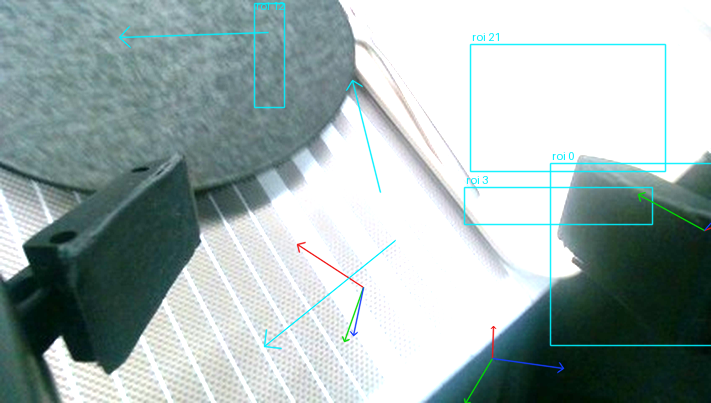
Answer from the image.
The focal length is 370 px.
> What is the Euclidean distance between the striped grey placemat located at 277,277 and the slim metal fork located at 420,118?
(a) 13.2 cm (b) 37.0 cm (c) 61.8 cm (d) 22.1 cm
(a)
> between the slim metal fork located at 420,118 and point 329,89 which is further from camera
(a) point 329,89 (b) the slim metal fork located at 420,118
(b)
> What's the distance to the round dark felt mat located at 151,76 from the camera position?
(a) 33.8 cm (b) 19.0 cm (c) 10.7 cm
(b)
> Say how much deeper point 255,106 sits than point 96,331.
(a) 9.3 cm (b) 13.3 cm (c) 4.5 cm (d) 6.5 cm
(b)
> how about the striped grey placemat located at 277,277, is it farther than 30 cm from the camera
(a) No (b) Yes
(a)
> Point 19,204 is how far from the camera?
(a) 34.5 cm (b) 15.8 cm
(b)
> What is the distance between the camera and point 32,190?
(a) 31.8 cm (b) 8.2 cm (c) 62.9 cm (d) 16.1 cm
(d)
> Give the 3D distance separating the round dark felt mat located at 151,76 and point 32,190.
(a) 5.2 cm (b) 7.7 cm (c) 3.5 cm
(b)
